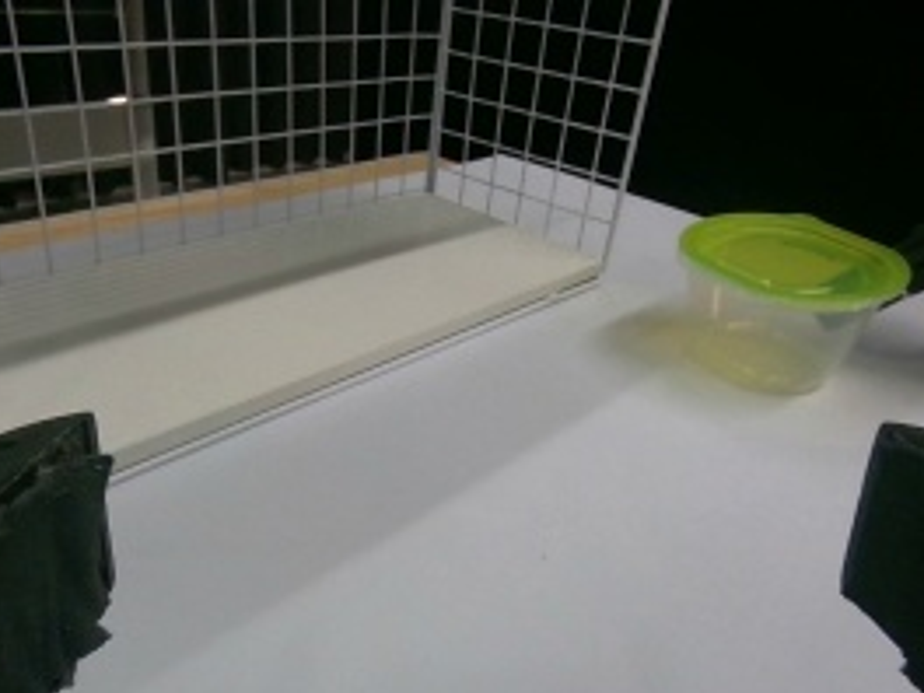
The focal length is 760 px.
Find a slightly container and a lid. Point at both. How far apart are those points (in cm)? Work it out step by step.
Slightly container: pixel (764, 323), depth: about 37.0 cm
Lid: pixel (778, 253), depth: about 40.7 cm
Gap across the image: about 4.9 cm
Depth gap = 40.7 - 37.0 = 3.7 cm
Distance = sqrt(gap across the image^2 + depth gap^2) = sqrt(4.9^2 + 3.7^2) = 6.1 cm
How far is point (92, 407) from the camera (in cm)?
29.2
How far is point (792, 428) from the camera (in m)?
0.359
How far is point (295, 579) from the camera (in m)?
0.248
